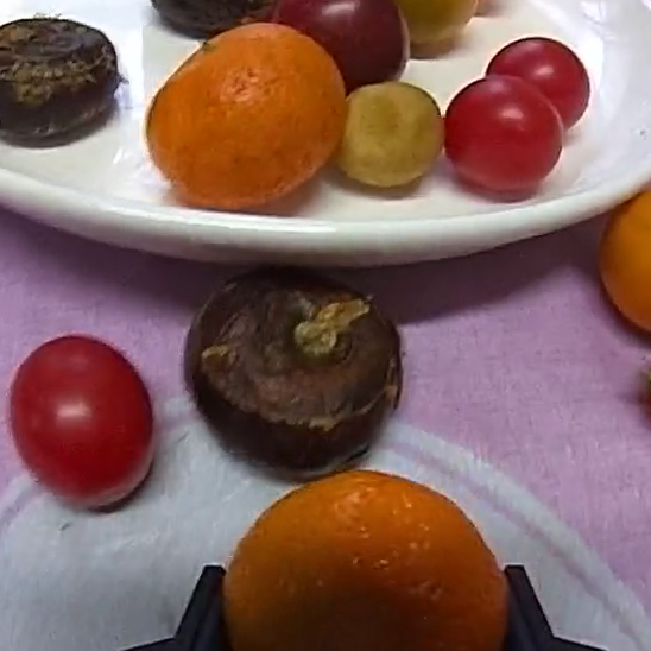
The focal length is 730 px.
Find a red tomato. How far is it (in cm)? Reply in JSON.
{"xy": [80, 419], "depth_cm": 11.7}
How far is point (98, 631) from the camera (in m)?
0.120
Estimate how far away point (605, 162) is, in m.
0.177
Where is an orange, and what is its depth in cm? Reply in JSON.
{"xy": [366, 607], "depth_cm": 9.6}
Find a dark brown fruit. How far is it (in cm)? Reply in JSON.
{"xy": [292, 368], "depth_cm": 13.0}
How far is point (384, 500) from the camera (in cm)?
10.3
